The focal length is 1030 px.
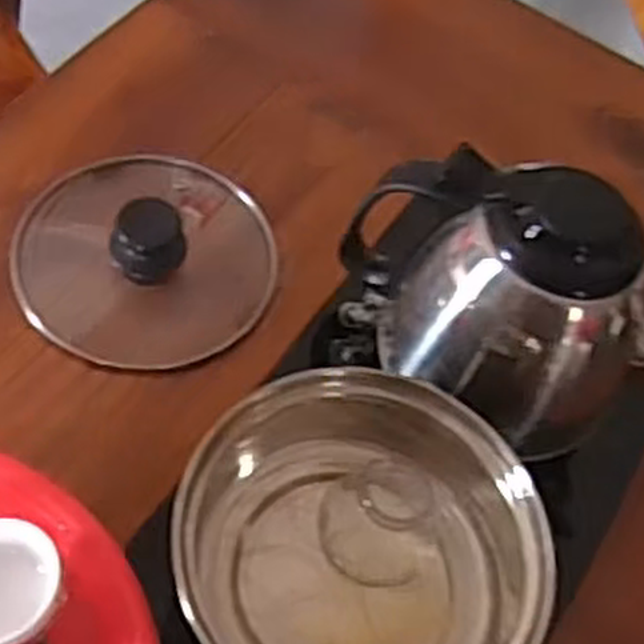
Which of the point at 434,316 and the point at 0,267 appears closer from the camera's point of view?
the point at 434,316

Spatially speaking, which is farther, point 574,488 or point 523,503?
point 574,488

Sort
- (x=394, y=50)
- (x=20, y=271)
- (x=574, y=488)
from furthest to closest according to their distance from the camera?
1. (x=394, y=50)
2. (x=574, y=488)
3. (x=20, y=271)

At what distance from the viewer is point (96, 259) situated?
61.1cm

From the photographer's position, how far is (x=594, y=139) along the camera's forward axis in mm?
717

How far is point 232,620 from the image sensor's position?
478 millimetres

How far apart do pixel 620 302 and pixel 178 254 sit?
251mm

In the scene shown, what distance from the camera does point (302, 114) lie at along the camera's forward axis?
69.2 cm

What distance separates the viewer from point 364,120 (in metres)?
0.71

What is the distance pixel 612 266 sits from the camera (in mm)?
488

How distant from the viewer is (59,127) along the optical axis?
673 millimetres

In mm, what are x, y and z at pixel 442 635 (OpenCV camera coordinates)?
(56, 145, 489)

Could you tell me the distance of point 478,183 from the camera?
19.74 inches

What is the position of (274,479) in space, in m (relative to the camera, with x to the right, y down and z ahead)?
(-0.024, 0.078, 0.517)

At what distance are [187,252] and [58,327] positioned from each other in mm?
88

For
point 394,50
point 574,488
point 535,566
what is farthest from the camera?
point 394,50

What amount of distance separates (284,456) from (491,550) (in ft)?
0.37

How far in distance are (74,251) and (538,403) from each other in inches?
11.05

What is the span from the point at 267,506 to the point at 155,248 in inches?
6.75

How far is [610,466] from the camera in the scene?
657mm

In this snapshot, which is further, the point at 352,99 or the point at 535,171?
the point at 352,99

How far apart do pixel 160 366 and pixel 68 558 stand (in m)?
0.14

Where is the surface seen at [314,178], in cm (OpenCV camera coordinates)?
(-0.5, -9.4, 67.4)
